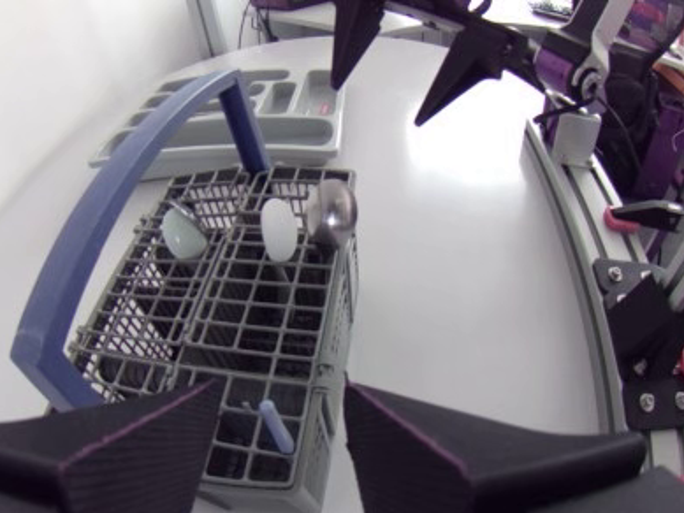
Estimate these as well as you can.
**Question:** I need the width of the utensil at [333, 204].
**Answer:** About 2.6 centimetres.

